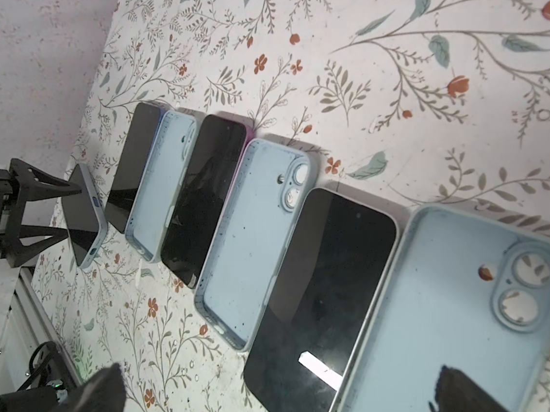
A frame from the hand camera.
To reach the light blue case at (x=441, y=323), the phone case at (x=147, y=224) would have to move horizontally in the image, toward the right.
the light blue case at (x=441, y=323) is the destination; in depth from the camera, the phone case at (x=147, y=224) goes closer
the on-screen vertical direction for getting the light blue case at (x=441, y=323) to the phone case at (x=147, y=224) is up
